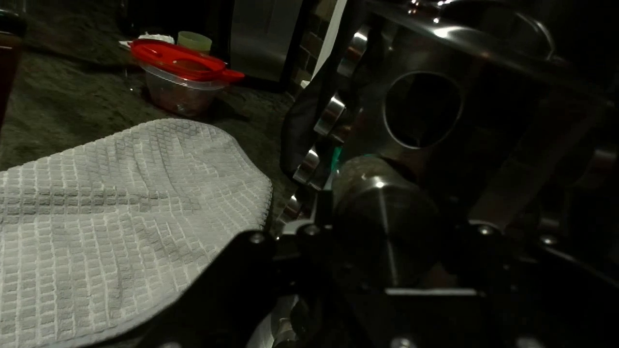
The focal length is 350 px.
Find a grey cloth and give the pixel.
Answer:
(120, 222)

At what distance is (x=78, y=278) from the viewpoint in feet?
1.192

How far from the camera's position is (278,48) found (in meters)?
1.002

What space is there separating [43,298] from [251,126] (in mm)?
538

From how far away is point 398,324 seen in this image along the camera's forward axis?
0.245ft

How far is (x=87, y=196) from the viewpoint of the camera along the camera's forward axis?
44.2cm

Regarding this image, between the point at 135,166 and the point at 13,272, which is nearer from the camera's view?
the point at 13,272

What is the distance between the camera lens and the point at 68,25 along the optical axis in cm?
96.4

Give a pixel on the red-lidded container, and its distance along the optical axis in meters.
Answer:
[182, 77], 0.691 meters

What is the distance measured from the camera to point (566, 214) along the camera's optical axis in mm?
244

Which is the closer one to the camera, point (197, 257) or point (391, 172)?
point (391, 172)

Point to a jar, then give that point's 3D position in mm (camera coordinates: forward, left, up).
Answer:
(368, 174), at (151, -24, 0)

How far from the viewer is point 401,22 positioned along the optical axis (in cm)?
19.3

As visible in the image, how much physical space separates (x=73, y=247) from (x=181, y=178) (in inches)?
7.54

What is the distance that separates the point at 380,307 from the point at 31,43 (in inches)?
40.30

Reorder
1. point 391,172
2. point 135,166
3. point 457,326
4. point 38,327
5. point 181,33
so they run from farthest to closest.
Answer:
point 181,33 > point 135,166 > point 38,327 > point 391,172 > point 457,326

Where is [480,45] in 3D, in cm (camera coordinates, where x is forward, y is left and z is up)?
(17.7, -8.4, 6.5)

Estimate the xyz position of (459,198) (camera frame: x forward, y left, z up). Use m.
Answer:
(0.216, -0.090, -0.014)

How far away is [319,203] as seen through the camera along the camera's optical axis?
14.9 centimetres

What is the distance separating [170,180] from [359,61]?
0.378 metres

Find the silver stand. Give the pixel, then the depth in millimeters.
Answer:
(476, 55), 177 millimeters
